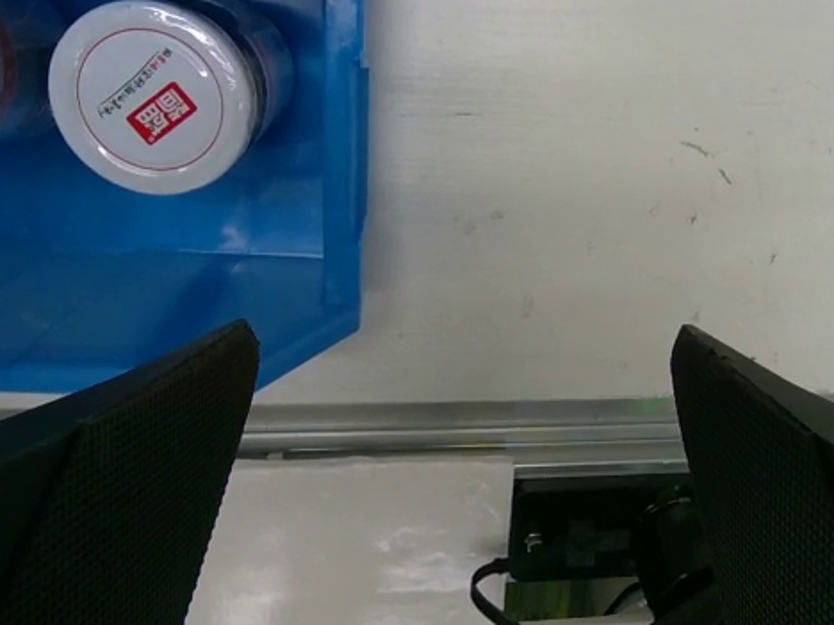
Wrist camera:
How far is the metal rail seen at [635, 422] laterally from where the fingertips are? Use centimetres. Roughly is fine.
For the metal rail seen at [635, 422]: 9 cm to the right.
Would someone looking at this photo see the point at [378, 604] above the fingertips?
No.
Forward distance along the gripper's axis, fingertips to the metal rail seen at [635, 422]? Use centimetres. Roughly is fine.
Something like 10 cm.
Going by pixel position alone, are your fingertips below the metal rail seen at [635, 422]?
No.
